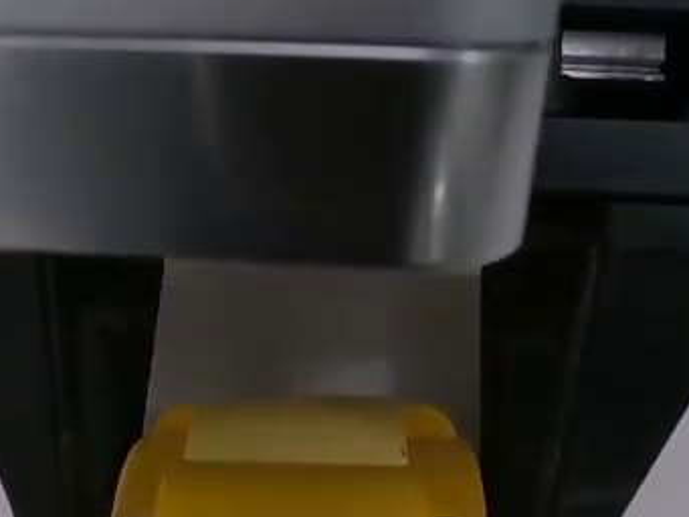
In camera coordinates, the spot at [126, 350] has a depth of 12.4 centimeters.
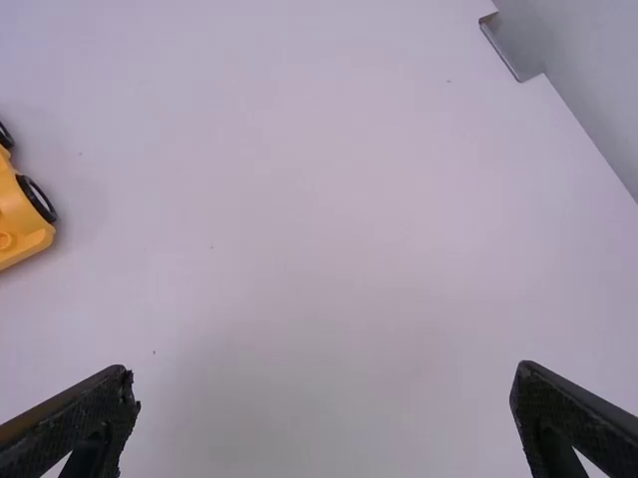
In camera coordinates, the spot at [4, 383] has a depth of 18.5 centimeters.
